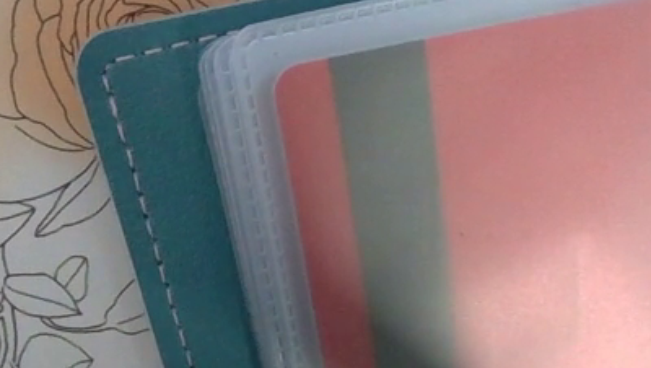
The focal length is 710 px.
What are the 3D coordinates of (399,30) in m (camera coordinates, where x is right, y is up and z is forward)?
(0.008, 0.017, 0.078)

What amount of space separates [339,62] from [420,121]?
12 mm

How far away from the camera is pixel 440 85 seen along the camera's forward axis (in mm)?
81

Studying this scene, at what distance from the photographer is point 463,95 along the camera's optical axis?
0.268 feet

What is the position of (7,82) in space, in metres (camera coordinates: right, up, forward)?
(-0.037, 0.012, 0.081)

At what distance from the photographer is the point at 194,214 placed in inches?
3.25

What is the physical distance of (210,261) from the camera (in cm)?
8.4

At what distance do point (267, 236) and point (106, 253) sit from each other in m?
0.022

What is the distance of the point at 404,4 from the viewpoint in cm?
7.8

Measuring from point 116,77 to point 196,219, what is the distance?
0.018 m

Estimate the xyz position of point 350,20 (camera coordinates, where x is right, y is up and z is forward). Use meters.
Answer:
(0.003, 0.018, 0.077)

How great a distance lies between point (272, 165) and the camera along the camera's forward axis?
79 mm

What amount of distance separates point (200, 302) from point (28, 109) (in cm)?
3.0

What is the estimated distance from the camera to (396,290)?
8.6 cm

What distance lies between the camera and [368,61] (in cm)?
7.8

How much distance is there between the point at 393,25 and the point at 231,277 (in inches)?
1.37

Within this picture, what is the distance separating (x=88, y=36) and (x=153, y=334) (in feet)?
0.120

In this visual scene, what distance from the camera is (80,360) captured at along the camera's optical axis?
0.294 ft
